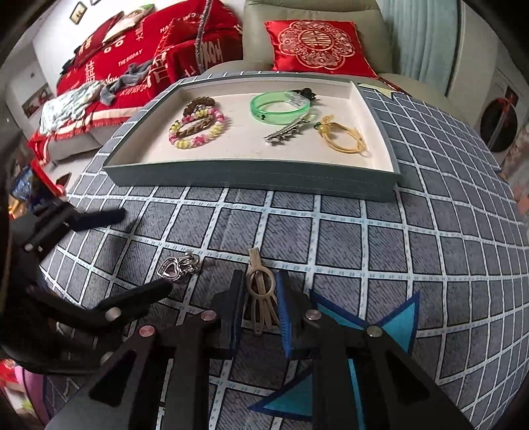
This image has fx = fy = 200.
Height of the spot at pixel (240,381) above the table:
0.00 meters
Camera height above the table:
0.13 meters
